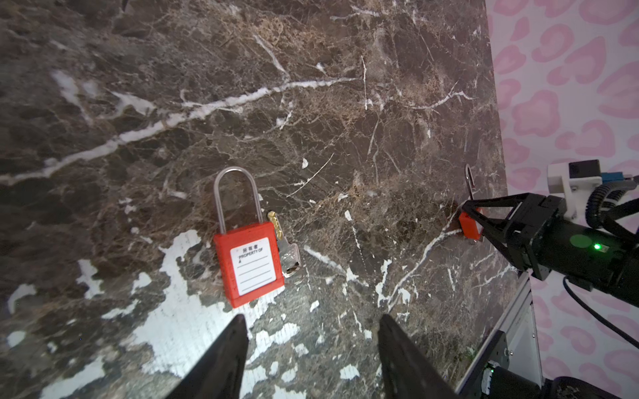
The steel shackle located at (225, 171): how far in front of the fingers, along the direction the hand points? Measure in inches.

3.3 in more.

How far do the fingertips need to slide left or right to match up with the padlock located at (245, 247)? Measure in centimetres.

Estimate: 4.2 cm left.

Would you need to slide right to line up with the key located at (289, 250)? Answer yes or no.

no

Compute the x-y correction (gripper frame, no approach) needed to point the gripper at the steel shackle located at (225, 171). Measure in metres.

Move the gripper 0.056 m left and 0.036 m up.

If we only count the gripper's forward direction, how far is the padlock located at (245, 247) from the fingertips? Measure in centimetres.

Roughly 6.0 cm ahead of the tips.

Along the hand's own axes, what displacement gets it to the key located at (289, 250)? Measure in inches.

The TCP reaches the key located at (289, 250) after a tool-frame translation of 0.6 in left, 1.2 in down and 3.4 in forward.

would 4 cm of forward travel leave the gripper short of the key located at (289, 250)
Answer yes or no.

yes

